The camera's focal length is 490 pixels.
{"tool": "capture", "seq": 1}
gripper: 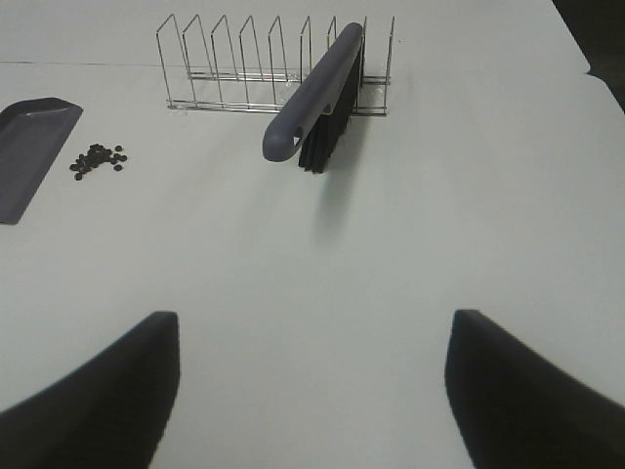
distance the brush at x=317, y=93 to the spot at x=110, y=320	11.0 inches.
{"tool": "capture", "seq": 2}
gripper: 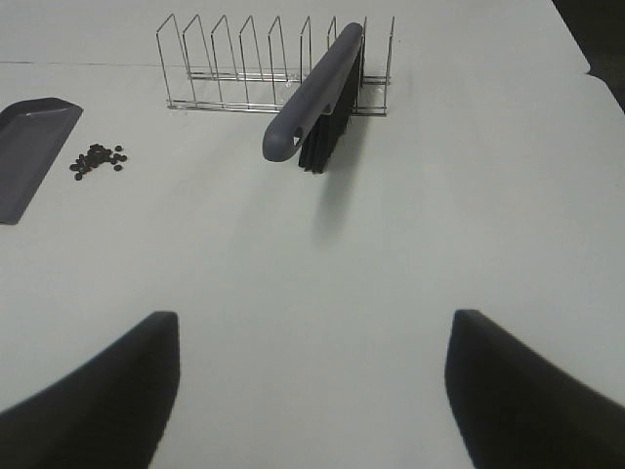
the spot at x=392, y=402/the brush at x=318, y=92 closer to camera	The spot at x=392, y=402.
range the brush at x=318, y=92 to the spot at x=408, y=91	10.0 inches.
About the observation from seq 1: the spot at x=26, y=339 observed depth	16.7 inches.
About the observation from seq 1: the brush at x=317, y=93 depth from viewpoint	18.3 inches.
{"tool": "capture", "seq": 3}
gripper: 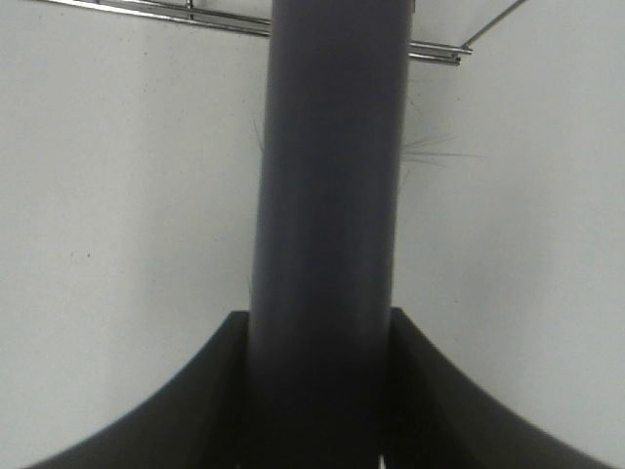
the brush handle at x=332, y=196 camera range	3.7 inches.
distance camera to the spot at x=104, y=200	7.7 inches.
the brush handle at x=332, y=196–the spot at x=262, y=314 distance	1.1 inches.
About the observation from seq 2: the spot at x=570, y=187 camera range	20.9 inches.
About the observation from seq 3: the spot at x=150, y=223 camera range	7.8 inches.
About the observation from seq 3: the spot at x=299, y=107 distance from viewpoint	3.7 inches.
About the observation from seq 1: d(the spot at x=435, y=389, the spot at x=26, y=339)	13.6 inches.
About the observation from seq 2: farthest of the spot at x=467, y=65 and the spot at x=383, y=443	The spot at x=467, y=65.
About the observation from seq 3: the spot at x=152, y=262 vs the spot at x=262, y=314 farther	The spot at x=152, y=262.
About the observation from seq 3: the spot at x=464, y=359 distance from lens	8.8 inches.
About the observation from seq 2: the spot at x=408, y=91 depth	26.8 inches.
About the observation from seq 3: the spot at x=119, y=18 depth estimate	7.6 inches.
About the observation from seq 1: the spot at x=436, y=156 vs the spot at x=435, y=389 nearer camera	The spot at x=435, y=389.
